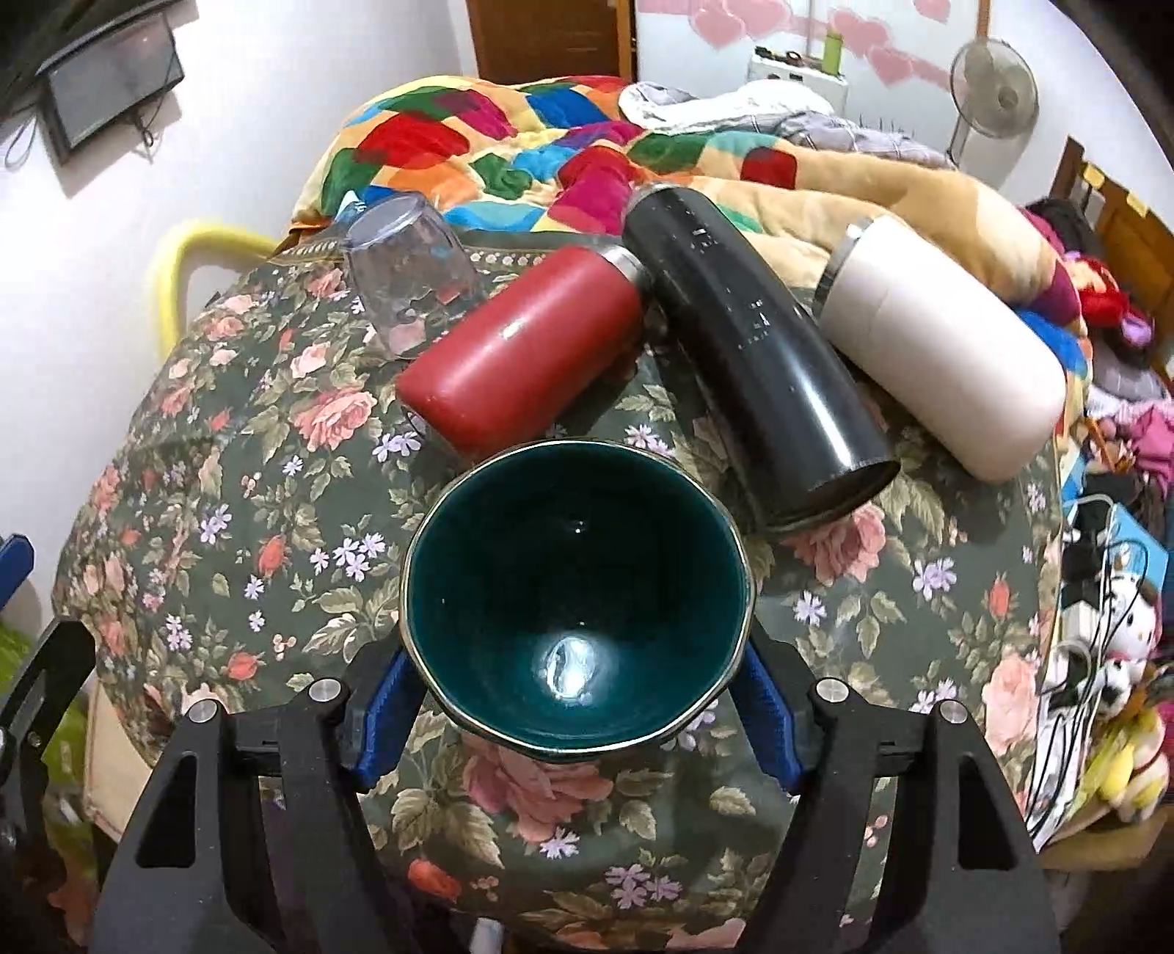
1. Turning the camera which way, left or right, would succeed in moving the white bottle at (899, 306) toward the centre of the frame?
right
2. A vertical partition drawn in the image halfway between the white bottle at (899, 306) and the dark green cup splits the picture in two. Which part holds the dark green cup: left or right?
left
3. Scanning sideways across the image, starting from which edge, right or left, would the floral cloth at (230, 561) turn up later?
right
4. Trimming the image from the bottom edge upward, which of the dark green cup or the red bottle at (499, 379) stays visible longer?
the red bottle
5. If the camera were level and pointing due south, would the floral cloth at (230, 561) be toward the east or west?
east
